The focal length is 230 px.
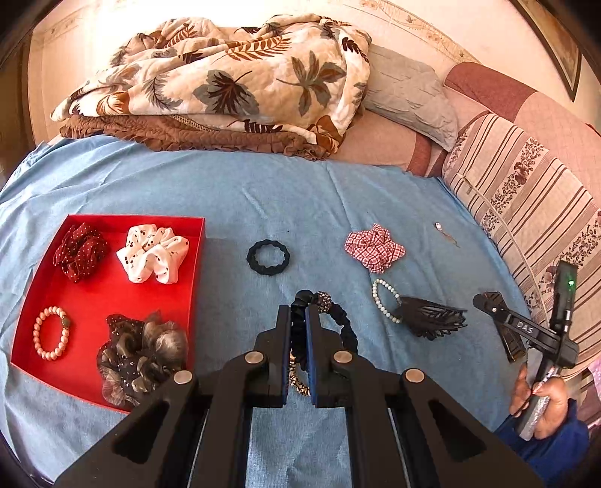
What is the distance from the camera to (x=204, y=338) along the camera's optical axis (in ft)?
0.695

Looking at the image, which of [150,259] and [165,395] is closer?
[165,395]

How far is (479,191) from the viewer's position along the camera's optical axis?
0.495m

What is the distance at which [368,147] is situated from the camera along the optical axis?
1.889ft

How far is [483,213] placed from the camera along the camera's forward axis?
0.491 metres

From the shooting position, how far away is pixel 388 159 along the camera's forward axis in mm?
609

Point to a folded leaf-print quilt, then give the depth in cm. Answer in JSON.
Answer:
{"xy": [225, 82], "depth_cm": 35.8}

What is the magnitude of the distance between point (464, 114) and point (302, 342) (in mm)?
852

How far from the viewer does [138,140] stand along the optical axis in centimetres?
39.4

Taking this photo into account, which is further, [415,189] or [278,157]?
[415,189]

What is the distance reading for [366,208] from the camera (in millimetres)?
436

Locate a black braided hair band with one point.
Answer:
(339,326)

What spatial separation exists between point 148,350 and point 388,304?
28.9 centimetres

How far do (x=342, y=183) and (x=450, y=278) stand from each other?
0.971ft

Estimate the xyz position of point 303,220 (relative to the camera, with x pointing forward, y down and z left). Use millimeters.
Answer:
(369, -51, -7)

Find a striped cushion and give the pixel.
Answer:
[525, 195]

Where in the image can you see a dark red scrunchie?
[79, 251]

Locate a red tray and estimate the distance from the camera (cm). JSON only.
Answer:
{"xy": [197, 259], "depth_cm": 23.6}

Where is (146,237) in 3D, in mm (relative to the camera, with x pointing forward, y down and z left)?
(233, -17, 182)

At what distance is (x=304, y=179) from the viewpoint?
453mm

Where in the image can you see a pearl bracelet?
(378, 301)

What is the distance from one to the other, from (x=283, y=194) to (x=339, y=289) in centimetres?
20.1

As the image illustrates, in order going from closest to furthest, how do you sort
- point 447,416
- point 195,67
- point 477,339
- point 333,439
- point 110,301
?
1. point 447,416
2. point 333,439
3. point 110,301
4. point 477,339
5. point 195,67
